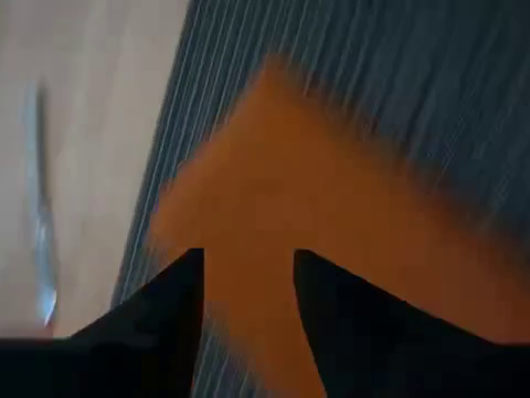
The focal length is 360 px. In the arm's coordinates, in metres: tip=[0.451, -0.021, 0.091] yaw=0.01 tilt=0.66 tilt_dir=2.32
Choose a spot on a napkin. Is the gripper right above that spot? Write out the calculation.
Napkin: at (334, 210)
Where the gripper would land: (313, 257)
Gap right in the image ≈ 0.011 m
Gap up in the image ≈ 0.023 m
Image right, in the arm's axes = (cos(yaw), sin(yaw)) = (cos(0.01), sin(0.01)) = (1.000, 0.010)
Image up, in the arm's axes = (-sin(yaw), cos(yaw)) = (-0.010, 1.000)
Move = gap right · image right + gap up · image up = 0.011 · (1.000, 0.010) + 0.023 · (-0.010, 1.000) = (0.011, 0.023) m
Target = tip + move = (0.451, -0.021) + (0.011, 0.023) = (0.462, 0.002) m
Length of the move = √(0.011² + 0.023²) = 0.025 m
Lined up (within 0.02 m)? 0.025 ≥ 0.02, so no
